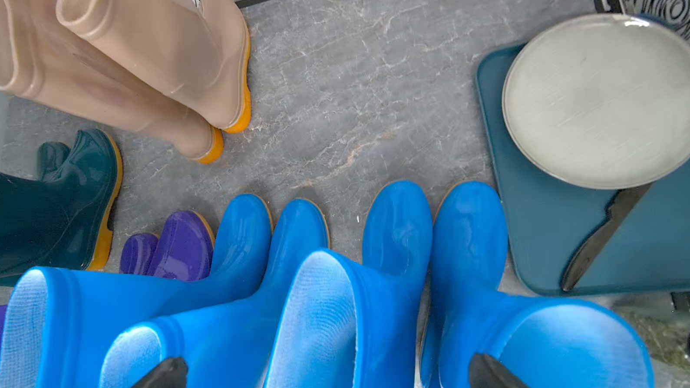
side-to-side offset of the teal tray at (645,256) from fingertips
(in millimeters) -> 356 right
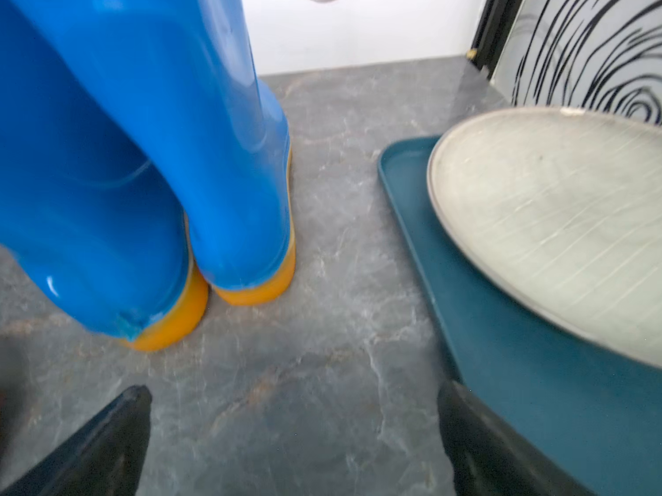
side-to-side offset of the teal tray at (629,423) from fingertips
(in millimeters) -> 151 right
